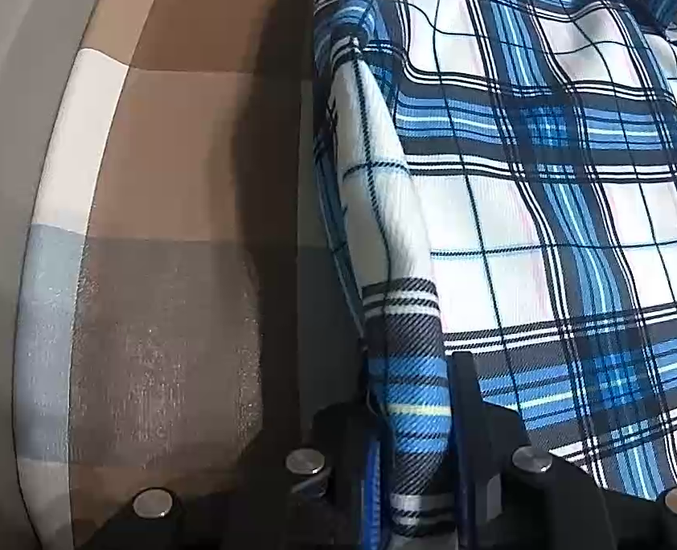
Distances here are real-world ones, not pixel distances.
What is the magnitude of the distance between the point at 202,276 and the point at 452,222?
0.070 meters

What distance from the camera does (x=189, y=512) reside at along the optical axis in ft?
0.242

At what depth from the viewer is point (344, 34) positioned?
0.121m

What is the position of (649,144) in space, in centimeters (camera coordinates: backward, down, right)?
(-16.3, -5.2, 12.2)

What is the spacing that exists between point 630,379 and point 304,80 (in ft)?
0.458

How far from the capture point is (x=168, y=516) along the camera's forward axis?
2.75 inches

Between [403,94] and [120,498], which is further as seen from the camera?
[403,94]

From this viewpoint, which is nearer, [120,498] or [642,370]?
[120,498]

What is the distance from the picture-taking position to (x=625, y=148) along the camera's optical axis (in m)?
0.161

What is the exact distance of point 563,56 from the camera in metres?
0.171

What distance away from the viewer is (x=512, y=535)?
0.065 meters

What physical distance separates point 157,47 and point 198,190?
56mm

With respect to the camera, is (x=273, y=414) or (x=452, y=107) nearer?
(x=273, y=414)

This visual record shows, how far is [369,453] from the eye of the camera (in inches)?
3.42

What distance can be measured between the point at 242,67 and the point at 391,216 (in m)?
0.083

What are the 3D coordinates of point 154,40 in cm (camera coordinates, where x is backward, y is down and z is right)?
(-14.3, -7.5, -6.3)

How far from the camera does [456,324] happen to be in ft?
0.423

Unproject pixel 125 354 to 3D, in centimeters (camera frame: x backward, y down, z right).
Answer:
(-11.2, 1.9, -5.3)

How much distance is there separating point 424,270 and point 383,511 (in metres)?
0.048

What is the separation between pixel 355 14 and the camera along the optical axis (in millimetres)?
125

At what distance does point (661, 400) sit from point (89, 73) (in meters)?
0.208
